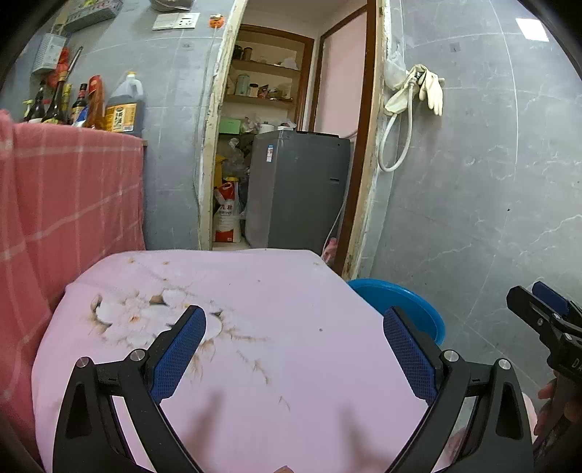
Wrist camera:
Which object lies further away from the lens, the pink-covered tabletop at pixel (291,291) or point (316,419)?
The pink-covered tabletop at pixel (291,291)
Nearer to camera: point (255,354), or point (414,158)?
Point (255,354)
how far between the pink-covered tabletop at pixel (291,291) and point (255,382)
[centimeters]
15.9 cm
